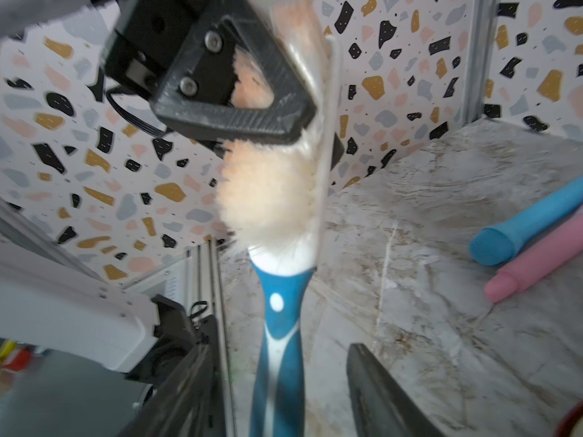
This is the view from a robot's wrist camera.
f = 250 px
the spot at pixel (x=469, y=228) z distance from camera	42 centimetres
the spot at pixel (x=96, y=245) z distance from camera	53 centimetres
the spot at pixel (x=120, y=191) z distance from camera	50 centimetres
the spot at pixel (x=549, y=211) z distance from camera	36 centimetres
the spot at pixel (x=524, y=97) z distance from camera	55 centimetres
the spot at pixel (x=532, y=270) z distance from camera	32 centimetres
